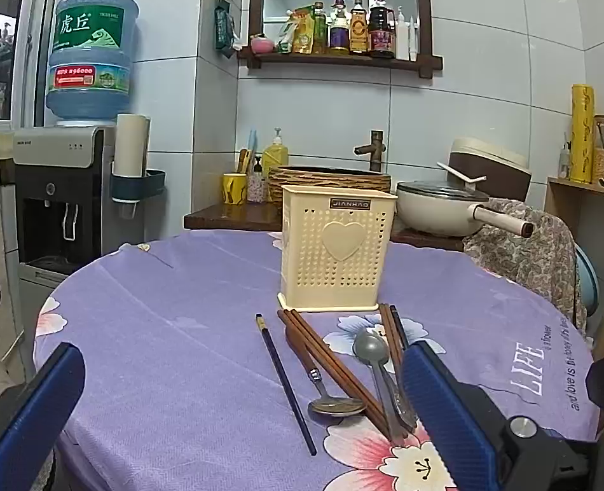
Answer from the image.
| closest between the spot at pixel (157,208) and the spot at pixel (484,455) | The spot at pixel (484,455) |
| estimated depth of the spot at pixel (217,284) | 56.2cm |
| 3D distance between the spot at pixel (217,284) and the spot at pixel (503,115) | 131.0cm |
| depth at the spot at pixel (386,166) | 142.4cm |
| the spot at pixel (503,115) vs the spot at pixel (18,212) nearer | The spot at pixel (18,212) |
